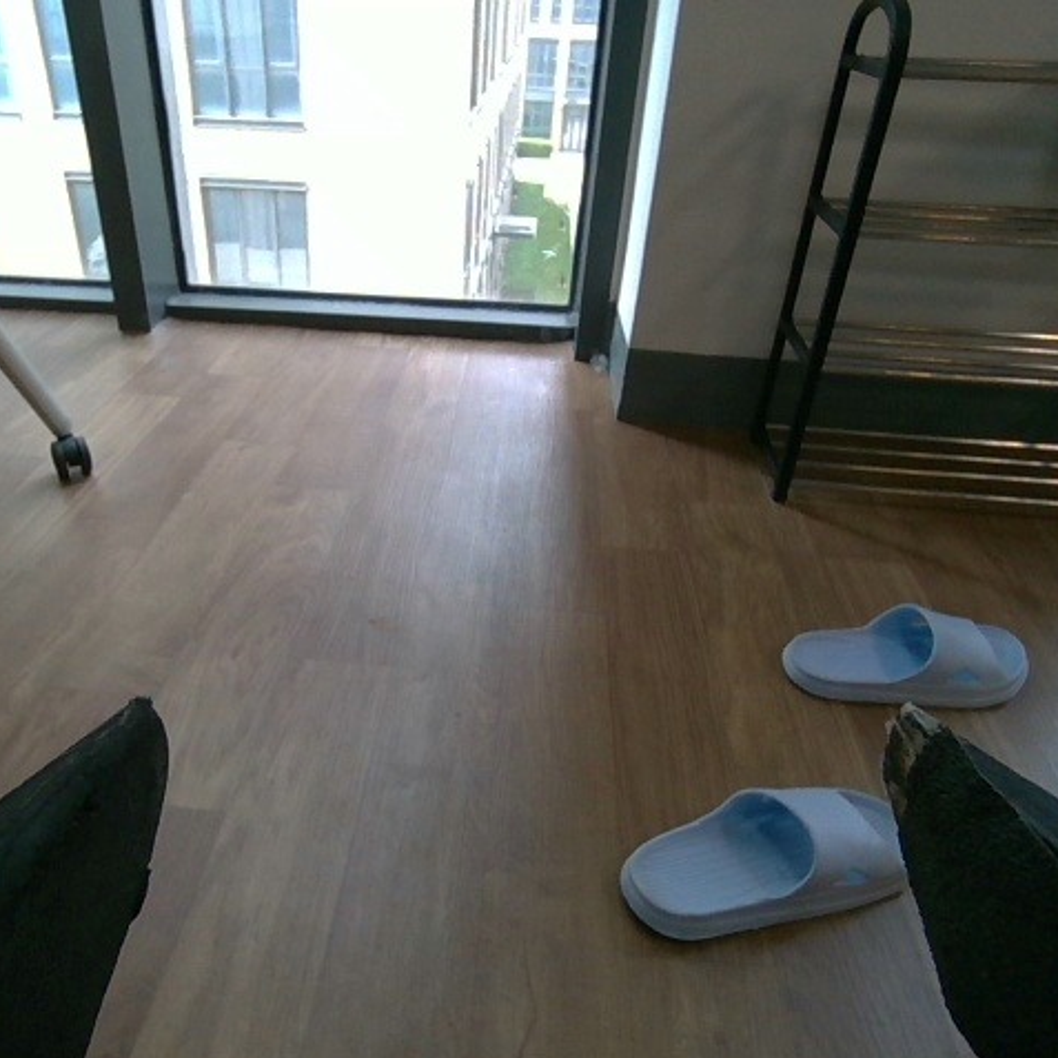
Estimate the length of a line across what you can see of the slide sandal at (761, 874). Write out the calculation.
Actual size ≈ 9.3 cm
Edges: (745, 790), (771, 923)
Apparent size = √((771 − 745)² + (923 − 790)²) = 136 px
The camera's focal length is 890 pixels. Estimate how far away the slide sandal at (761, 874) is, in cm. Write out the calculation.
Depth = focal length × actual size ÷ apparent size = 890 × 9.3 ÷ 136 = 60.9 cm
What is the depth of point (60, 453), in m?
1.178
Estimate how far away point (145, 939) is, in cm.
62.6
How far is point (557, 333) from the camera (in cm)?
161.0
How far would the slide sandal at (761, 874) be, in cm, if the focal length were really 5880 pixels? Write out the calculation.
Depth = focal length × actual size ÷ apparent size = 5880 × 9.3 ÷ 136 = 402.1 cm
